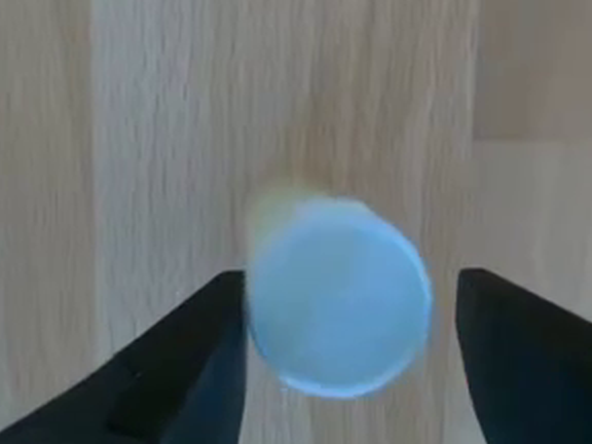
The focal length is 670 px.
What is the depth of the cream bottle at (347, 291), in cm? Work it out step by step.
Physical span ≈ 2.6 cm
Opposite edges: (245, 291), (430, 291)
Span in the image = 430 - 245 = 185 px
Distance = focal length * physical span / span in the image = 670 * 2.6 / 185 = 9.4 cm
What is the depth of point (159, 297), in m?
0.161
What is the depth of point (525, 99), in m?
0.196
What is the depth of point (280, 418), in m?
0.164
